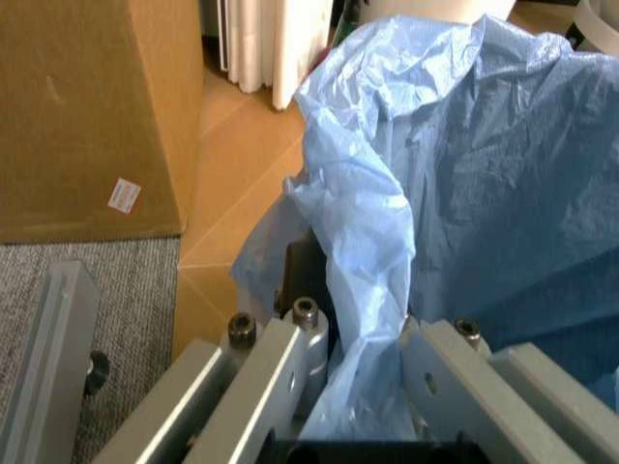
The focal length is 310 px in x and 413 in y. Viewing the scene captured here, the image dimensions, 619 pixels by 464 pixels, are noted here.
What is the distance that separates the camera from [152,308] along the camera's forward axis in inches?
16.79

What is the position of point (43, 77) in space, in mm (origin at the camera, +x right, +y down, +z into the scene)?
(-255, -113, 298)

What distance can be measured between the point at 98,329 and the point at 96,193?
0.132 metres

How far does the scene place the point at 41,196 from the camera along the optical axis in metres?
0.385

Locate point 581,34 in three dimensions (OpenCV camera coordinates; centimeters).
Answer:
(88.0, -47.9, 98.9)

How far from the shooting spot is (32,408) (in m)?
0.265

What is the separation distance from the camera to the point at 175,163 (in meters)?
0.418

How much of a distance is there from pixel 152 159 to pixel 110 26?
0.124 metres

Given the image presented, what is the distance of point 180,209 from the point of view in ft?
1.475

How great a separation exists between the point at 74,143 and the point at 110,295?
16.0 centimetres

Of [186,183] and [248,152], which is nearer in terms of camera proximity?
[186,183]

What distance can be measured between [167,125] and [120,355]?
22.6 cm

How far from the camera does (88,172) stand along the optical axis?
1.229ft

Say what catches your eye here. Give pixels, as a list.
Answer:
- puffy light-blue bag [483, 174]

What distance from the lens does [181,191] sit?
0.452m

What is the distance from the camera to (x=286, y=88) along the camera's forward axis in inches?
24.83

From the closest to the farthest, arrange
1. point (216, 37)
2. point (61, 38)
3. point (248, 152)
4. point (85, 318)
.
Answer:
point (61, 38), point (85, 318), point (248, 152), point (216, 37)

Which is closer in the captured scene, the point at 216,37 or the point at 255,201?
the point at 255,201
